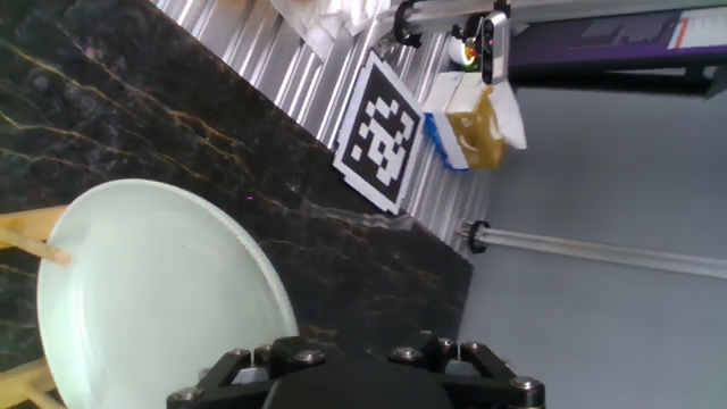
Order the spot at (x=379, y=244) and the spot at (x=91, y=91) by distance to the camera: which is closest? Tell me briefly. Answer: It's the spot at (x=91, y=91).
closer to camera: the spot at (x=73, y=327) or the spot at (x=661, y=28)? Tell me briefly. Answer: The spot at (x=73, y=327) is nearer the lens.
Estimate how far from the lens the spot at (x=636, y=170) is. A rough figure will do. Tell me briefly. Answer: Its depth is about 1.12 m.
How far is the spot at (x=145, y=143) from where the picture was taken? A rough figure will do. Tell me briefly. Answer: 0.44 m.
